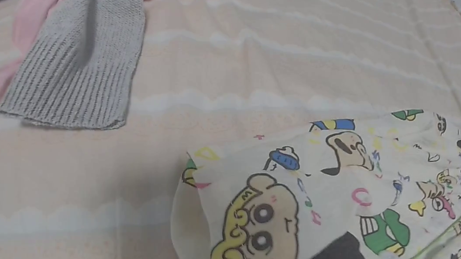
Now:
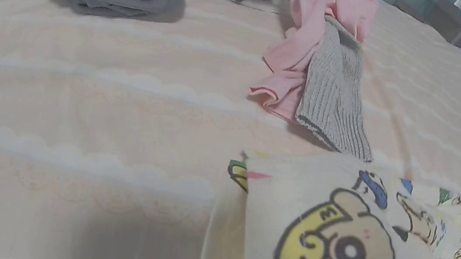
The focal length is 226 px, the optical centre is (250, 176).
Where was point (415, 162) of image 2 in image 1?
[243, 91]
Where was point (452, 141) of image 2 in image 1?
[344, 47]
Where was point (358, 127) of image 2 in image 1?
[123, 76]
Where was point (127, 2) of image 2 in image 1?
out of view
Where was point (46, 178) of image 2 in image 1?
out of view
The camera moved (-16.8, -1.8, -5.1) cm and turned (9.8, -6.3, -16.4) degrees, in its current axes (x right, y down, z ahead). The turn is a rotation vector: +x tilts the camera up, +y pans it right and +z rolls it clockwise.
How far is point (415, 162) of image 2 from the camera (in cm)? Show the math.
Match in image 1: (243, 91)
Lens distortion: too large to triangulate
Depth ≈ 23.2 cm
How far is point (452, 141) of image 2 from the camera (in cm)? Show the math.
Match in image 1: (344, 47)
Lens distortion: too large to triangulate
Depth ≈ 31.2 cm
